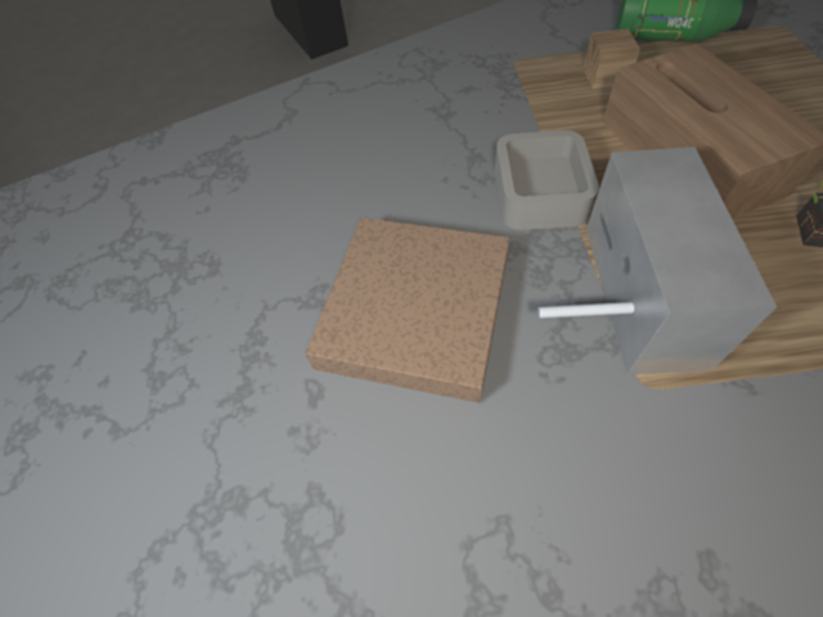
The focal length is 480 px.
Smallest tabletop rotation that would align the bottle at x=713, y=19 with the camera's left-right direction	14 deg
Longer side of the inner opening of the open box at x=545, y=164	2.8 in
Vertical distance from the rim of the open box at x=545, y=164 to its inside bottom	0.9 in
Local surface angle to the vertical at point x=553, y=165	90 deg
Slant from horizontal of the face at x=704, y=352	90 deg
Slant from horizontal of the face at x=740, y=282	0 deg
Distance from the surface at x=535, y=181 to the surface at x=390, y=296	7.2 in
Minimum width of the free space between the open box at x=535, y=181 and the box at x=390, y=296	1.3 in
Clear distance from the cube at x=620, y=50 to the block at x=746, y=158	1.6 in
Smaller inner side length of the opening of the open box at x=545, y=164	2.4 in
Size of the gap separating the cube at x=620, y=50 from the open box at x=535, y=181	4.6 in
